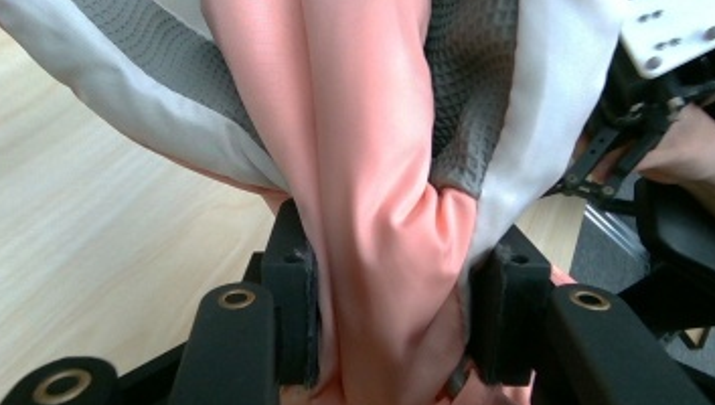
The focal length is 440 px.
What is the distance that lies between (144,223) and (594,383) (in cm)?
23.5

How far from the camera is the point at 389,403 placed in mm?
83

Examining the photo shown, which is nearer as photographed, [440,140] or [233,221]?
[440,140]

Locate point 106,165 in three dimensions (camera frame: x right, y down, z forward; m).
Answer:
(-0.141, -0.021, 0.240)

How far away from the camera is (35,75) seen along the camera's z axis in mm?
241

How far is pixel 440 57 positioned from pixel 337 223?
0.04 m

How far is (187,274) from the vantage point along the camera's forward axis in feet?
0.78

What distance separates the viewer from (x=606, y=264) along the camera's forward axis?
1391mm

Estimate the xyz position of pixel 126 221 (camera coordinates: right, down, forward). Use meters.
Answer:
(-0.125, 0.010, 0.234)

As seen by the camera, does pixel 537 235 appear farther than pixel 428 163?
Yes

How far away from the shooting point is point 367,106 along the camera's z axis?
0.07 metres

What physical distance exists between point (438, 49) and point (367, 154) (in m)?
0.03

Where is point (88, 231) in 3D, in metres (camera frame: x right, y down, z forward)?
(-0.141, 0.015, 0.224)

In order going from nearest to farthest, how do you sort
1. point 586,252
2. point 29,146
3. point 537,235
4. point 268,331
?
point 268,331, point 29,146, point 537,235, point 586,252

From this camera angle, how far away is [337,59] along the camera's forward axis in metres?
0.07

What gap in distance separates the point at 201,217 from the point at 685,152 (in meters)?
0.34

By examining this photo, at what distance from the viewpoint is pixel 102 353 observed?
0.680 ft

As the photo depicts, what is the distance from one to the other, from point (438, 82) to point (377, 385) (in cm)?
5.9

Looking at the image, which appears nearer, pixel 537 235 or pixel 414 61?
pixel 414 61

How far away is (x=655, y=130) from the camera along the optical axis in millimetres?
277

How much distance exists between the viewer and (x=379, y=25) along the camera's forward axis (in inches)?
2.72

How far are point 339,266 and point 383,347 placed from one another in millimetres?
17

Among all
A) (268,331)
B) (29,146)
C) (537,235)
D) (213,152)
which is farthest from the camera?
(537,235)
